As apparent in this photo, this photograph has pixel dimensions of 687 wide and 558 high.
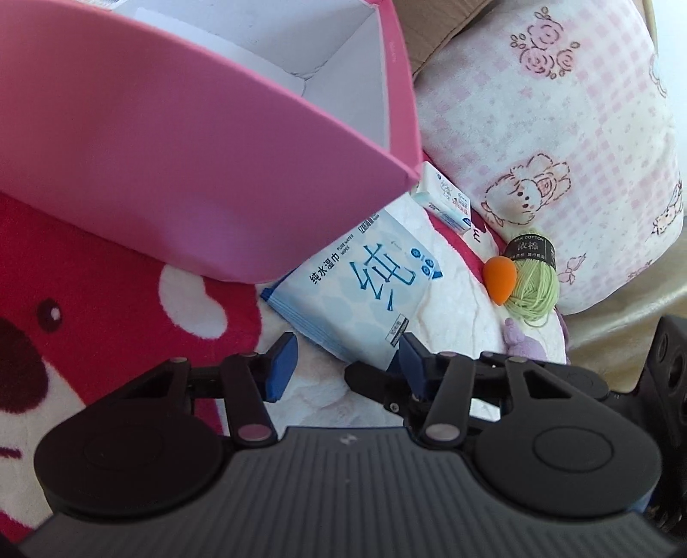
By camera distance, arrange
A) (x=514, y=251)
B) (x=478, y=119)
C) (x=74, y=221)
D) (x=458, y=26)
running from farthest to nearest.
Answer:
(x=514, y=251) > (x=478, y=119) > (x=458, y=26) > (x=74, y=221)

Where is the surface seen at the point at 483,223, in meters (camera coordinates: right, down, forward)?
(0.180, -0.054, 0.393)

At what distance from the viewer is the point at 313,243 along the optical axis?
0.114m

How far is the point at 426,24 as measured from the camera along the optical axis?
0.711 ft

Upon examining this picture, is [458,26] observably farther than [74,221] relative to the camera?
Yes

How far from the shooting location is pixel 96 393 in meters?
0.091

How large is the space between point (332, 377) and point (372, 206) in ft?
0.375

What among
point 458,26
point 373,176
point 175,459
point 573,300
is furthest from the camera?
point 573,300

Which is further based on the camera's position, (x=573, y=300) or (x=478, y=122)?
(x=573, y=300)

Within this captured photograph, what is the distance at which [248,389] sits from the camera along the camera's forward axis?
0.263 feet

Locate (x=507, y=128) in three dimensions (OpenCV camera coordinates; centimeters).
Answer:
(18.0, -15.2, 30.2)

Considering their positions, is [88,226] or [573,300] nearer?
[88,226]

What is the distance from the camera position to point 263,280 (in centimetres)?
14.5

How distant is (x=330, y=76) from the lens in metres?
0.198

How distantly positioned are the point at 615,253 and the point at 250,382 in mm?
622

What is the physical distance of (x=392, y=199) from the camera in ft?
0.295

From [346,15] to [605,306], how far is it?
0.847m

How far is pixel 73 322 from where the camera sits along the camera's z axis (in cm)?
9.5

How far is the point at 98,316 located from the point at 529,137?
0.411 m

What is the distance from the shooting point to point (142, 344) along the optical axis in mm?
114

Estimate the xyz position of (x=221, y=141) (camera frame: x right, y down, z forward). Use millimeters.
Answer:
(-31, -31, 71)

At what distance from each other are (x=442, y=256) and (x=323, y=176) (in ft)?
0.754

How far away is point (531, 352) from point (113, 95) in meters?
0.373
